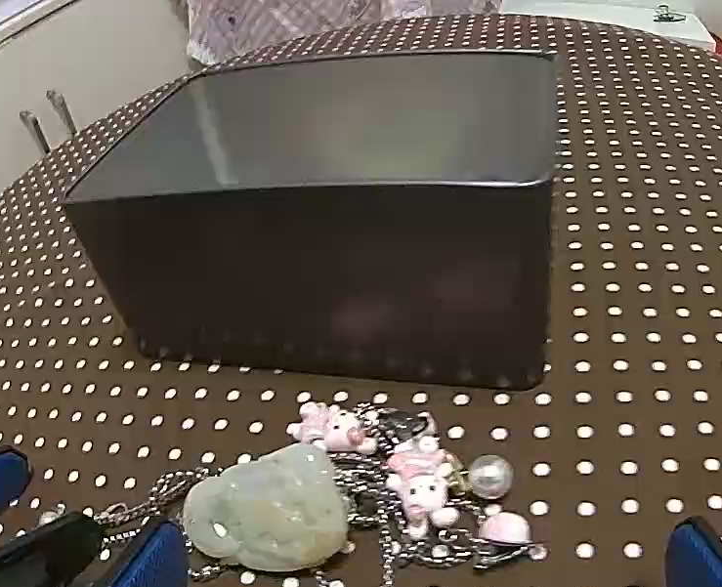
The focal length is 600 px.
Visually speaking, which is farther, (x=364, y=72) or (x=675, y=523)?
(x=364, y=72)

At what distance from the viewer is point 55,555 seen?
0.452ft

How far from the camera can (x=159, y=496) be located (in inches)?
6.39

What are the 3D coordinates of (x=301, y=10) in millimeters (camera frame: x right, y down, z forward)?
(-124, -548, 1077)

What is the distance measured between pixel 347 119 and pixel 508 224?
0.354ft

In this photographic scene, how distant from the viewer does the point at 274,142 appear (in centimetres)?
23.1

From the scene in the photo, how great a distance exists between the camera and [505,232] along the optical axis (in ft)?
0.441

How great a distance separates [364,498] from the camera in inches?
5.78

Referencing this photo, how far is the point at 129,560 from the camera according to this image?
0.304 ft

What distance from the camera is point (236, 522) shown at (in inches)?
5.41

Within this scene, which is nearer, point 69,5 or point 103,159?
point 103,159

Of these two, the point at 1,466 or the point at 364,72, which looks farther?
the point at 364,72

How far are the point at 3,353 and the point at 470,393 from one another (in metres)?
0.196

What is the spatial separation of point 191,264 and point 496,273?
0.085 metres

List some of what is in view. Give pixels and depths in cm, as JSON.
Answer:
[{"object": "single pearl bead", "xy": [490, 477], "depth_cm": 14.1}, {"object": "dotted desk", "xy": [720, 267], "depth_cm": 19.3}]

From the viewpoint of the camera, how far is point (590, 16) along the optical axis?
1.406m

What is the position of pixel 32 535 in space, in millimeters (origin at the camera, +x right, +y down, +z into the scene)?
(-89, 61, 134)

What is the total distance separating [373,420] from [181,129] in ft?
0.435
